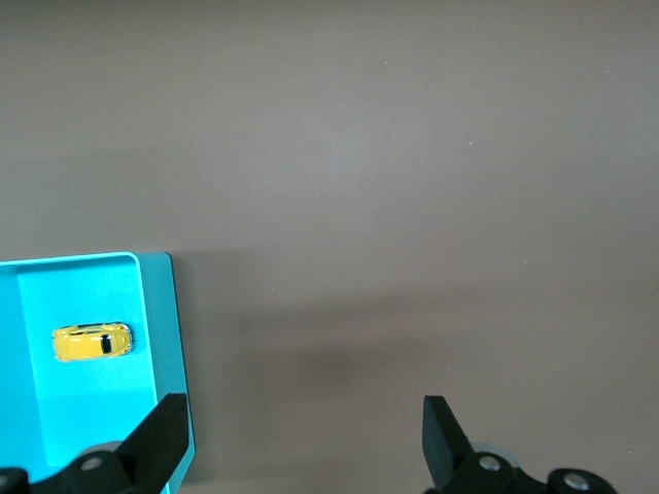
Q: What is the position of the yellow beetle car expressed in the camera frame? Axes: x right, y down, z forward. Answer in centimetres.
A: (-34.0, 12.3, 53.4)
